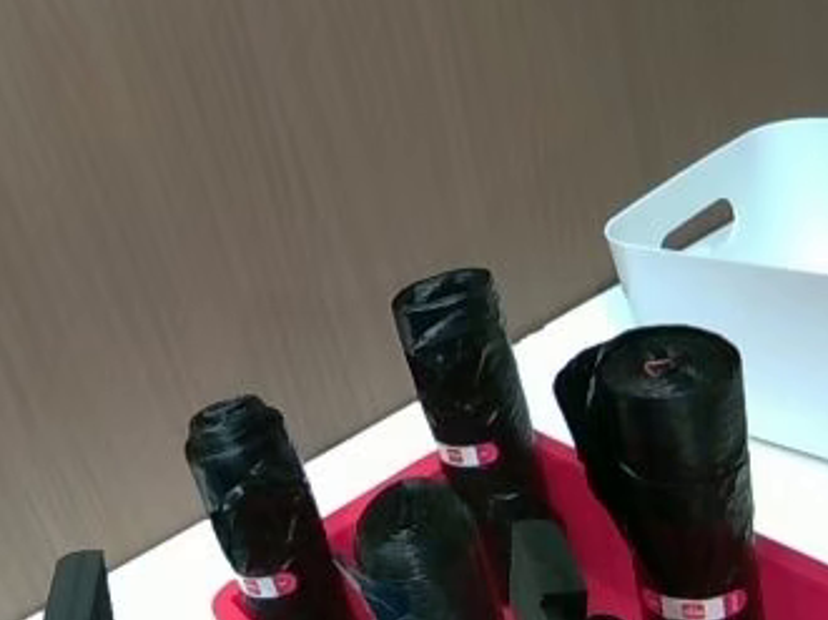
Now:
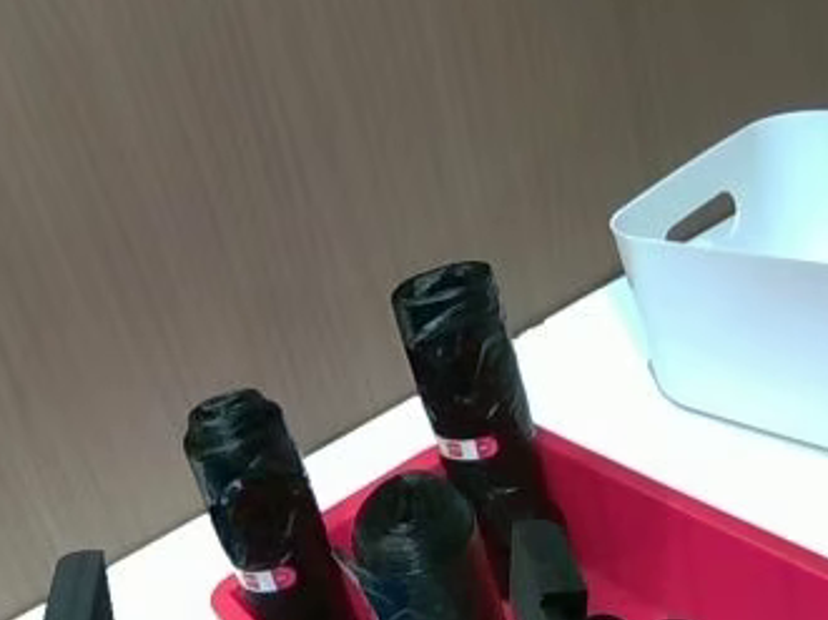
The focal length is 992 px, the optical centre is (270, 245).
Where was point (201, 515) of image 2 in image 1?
[203, 521]
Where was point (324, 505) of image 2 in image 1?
[326, 511]
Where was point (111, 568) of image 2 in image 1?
[113, 572]
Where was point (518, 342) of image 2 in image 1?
[518, 348]
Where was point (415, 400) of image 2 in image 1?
[416, 406]
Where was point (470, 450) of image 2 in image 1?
[470, 456]
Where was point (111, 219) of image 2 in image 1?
[113, 224]
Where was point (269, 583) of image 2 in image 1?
[270, 589]
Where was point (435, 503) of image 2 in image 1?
[436, 509]
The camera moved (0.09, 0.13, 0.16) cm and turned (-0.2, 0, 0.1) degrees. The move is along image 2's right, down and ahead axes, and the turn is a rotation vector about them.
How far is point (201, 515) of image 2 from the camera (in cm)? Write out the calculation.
Match in image 1: (203, 521)
Lens distortion: small
With the camera's turn undone = (203, 521) rotated by (0.2, 0, -0.1) degrees = (204, 517)
Shift in x = 204 - 201 = 3 px, too small to triangulate
Depth by eye ≈ 63.3 cm
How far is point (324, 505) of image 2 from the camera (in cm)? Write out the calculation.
Match in image 1: (326, 511)
Lens distortion: small
With the camera's turn undone = (326, 511) rotated by (0.2, 0, -0.1) degrees = (326, 507)
Shift in x = 326 - 324 = 2 px, too small to triangulate
Depth by eye ≈ 60.6 cm
